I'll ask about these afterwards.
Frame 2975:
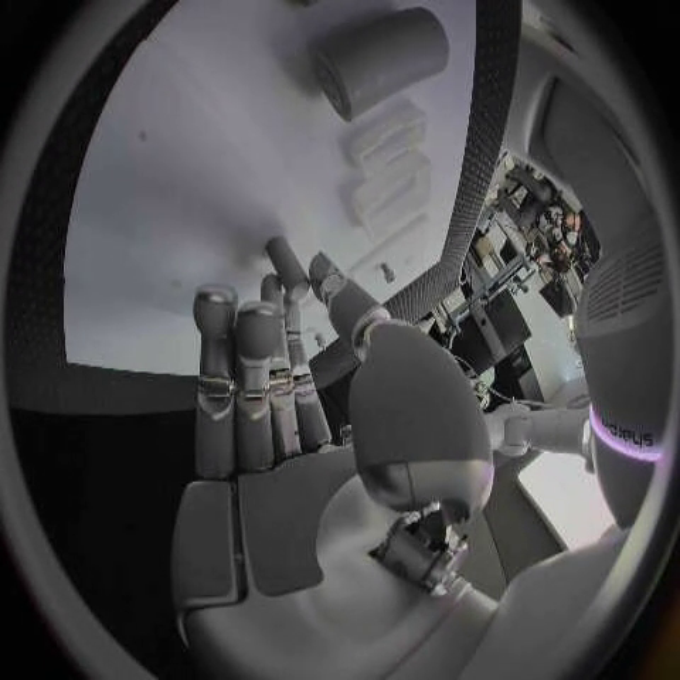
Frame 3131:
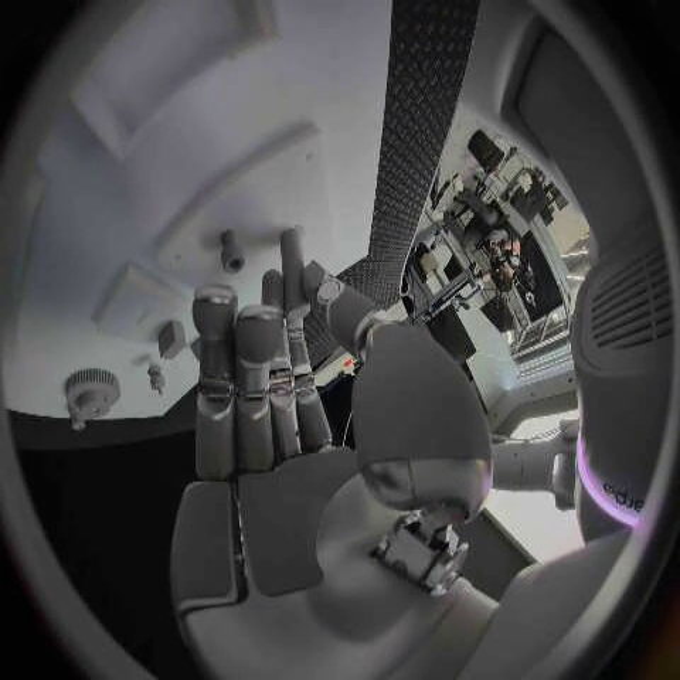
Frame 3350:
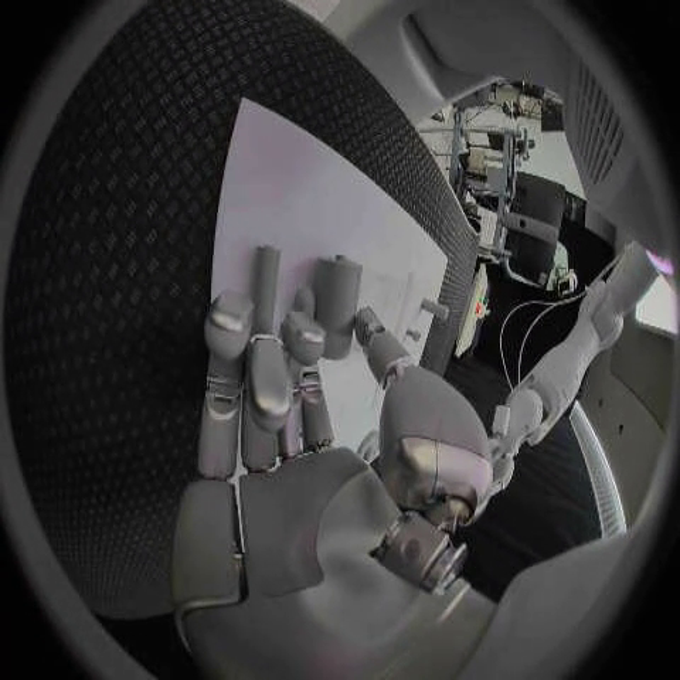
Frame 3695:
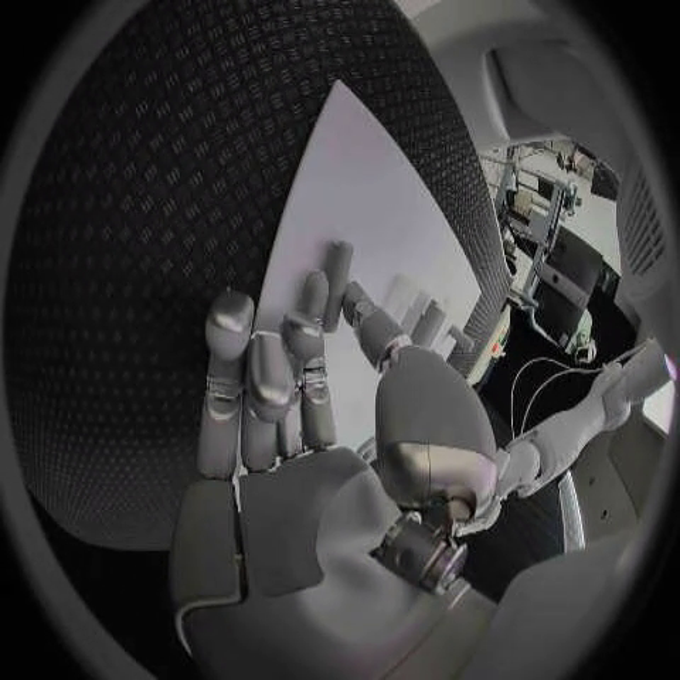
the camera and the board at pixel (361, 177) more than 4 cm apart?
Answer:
Yes
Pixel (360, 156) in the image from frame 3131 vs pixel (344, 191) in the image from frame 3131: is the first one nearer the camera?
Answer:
Yes
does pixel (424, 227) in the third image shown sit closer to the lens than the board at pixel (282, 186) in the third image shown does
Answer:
No
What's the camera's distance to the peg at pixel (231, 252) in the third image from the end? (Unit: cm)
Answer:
Approx. 9.2 cm
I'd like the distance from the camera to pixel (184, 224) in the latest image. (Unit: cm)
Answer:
Approx. 7.1 cm
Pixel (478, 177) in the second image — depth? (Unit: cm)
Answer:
Approx. 165.6 cm
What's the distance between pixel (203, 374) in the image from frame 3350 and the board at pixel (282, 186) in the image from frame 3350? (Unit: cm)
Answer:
Approx. 11.2 cm
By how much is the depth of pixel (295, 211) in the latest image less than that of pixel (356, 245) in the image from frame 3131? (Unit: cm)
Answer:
11.9 cm
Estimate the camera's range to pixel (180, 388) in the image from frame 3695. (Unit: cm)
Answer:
Approx. 10.7 cm
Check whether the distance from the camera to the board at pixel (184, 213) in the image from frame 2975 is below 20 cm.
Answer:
Yes
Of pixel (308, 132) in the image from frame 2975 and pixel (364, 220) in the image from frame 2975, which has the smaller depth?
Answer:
Pixel (308, 132) in the image from frame 2975
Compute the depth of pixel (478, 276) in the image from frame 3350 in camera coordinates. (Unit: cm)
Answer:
Approx. 111.9 cm
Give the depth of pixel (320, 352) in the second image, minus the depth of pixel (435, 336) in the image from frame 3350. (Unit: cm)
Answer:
10.2 cm
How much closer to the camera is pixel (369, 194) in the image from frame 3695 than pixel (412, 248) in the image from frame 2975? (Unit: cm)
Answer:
12.5 cm
